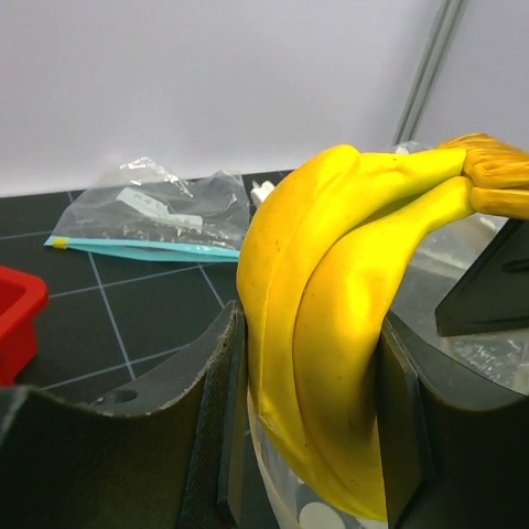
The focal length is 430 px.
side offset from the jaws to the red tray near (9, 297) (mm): left: 249
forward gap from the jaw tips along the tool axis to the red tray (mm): 122
